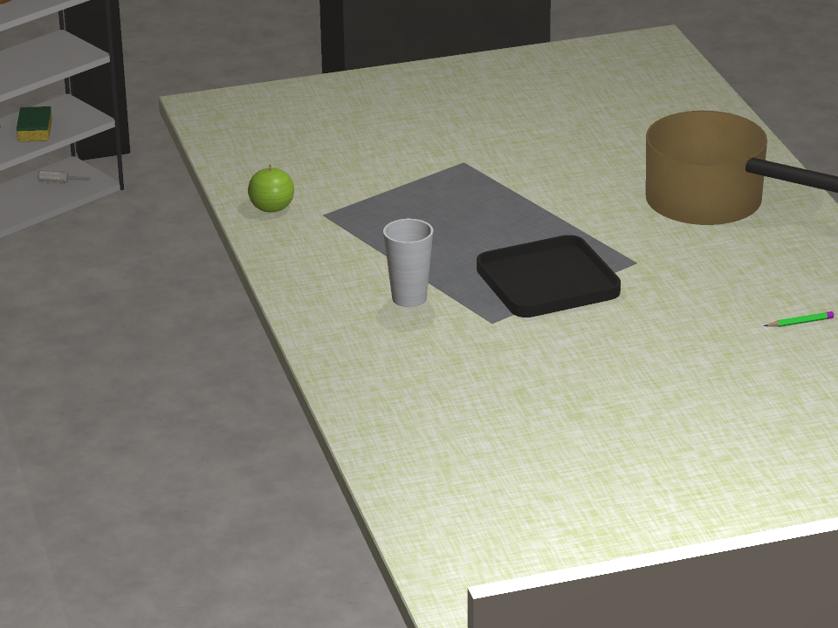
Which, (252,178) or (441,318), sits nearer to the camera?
(441,318)

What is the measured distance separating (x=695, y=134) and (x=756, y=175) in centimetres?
15.1

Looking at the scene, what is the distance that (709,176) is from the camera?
145.74 inches

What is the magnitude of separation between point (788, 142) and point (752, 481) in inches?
84.98

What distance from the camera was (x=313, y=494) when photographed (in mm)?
4248

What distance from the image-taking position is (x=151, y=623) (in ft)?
13.013

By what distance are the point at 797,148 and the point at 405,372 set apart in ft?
6.610

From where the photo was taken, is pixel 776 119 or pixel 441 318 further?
pixel 776 119

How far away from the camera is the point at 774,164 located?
3.676 m

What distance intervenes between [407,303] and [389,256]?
0.233 feet

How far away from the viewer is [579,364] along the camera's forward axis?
3433 millimetres

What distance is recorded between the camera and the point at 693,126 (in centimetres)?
384.6

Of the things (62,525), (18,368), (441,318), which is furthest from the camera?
(18,368)

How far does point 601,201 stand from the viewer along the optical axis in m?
3.805

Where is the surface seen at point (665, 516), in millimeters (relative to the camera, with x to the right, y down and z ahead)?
(289, 238, 3141)

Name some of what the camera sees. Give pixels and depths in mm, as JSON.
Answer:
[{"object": "pencil", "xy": [802, 319], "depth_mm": 3507}, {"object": "pot", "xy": [713, 167], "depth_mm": 3694}]

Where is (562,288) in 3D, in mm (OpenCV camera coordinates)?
(192, -35, 3591)

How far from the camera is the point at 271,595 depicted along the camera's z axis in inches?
158.32
